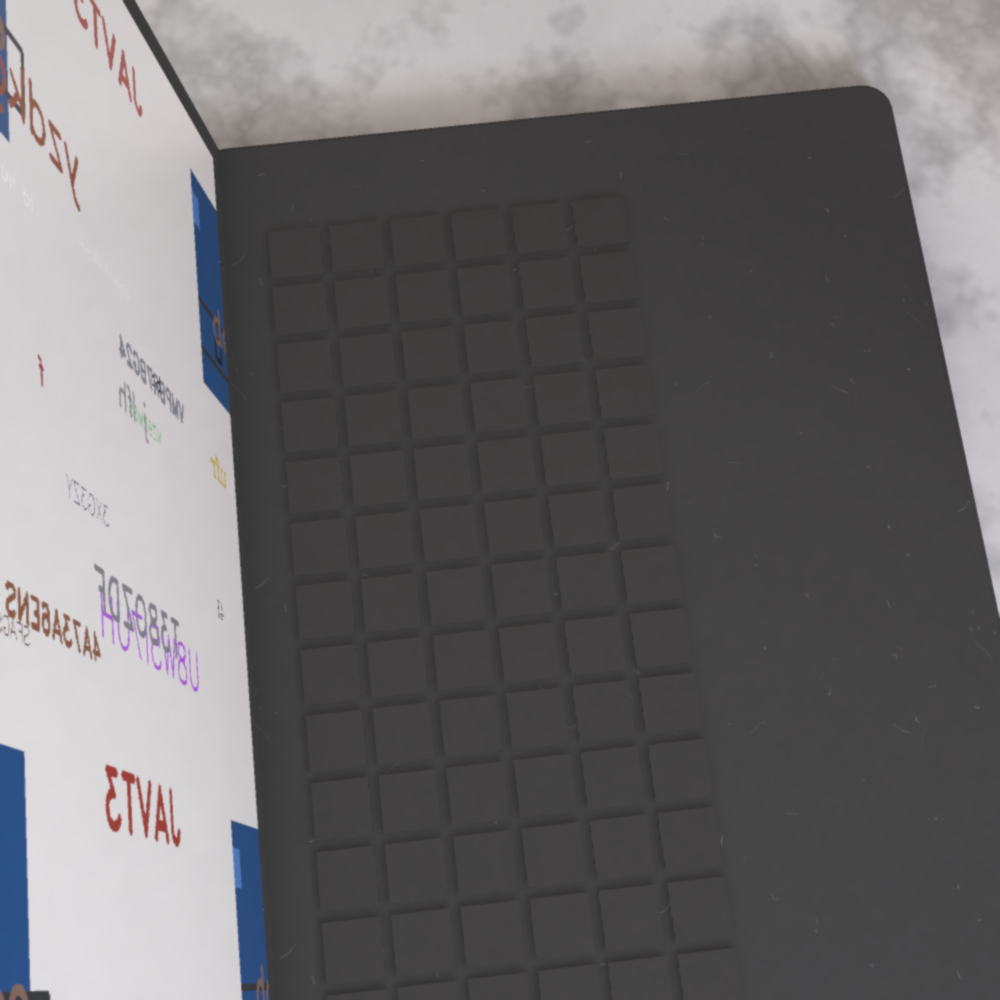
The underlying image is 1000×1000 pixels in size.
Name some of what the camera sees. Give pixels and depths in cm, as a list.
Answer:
- laptop (479, 555): 46.3 cm

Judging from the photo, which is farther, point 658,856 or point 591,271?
point 591,271

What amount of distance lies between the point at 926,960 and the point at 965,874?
2.6cm

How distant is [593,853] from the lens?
0.438m

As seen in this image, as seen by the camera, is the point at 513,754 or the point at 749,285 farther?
the point at 749,285

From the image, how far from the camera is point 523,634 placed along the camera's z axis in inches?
17.94

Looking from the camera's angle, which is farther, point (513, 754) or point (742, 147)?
point (742, 147)

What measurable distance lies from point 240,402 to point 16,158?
6.57 inches

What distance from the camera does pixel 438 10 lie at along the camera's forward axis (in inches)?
20.94

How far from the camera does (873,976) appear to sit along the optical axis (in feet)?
1.407

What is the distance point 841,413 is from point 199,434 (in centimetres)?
19.0

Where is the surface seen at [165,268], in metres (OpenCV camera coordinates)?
(-0.088, -0.061, 0.418)

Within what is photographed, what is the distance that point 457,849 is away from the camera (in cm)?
43.8

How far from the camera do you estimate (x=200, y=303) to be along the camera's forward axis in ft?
1.478

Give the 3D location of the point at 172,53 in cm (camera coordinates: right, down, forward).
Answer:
(-10.9, -14.8, 52.7)

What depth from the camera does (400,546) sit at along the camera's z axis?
1.520 ft

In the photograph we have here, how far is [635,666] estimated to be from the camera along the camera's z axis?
454 millimetres

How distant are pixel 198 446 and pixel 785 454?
172 mm
